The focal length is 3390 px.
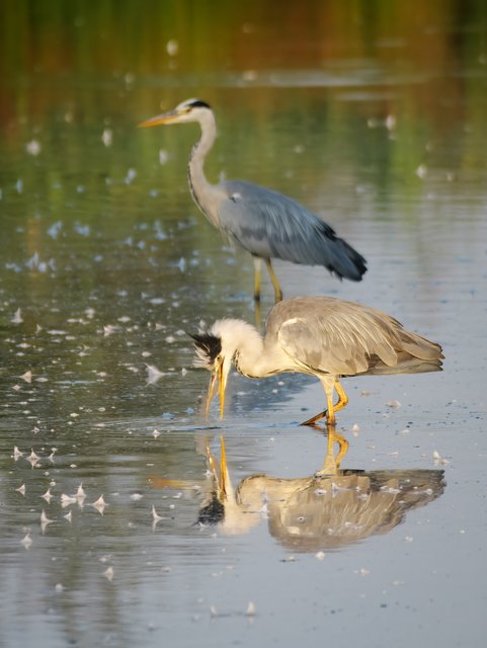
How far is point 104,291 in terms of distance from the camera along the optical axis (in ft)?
93.2

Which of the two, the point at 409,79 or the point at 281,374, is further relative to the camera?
the point at 409,79

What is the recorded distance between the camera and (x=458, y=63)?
6637 cm

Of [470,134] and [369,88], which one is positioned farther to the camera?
[369,88]

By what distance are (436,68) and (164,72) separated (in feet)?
17.2

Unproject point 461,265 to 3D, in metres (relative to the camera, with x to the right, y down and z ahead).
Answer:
(1.94, -0.52, 30.28)

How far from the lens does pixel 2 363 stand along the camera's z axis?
2317cm

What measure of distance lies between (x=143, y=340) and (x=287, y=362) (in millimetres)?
5020

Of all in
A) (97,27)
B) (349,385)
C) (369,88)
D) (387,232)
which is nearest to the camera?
(349,385)

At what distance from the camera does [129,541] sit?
1525 centimetres

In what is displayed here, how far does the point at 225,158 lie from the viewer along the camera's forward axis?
145 feet

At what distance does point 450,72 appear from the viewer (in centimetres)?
6334

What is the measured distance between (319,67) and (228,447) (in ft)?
155

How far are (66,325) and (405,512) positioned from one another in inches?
392

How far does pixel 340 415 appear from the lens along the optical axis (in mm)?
20328

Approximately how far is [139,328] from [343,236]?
26.8 ft

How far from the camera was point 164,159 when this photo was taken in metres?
45.0

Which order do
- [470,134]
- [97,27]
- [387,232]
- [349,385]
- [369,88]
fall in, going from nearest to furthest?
[349,385]
[387,232]
[470,134]
[369,88]
[97,27]

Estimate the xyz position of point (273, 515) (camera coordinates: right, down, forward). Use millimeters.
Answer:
(143, 906, 16016)

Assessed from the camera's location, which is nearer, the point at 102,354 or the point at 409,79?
the point at 102,354

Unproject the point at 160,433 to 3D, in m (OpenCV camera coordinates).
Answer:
(-0.47, 0.63, 19.34)

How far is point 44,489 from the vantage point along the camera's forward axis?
17031 mm

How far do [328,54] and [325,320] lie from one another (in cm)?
5110
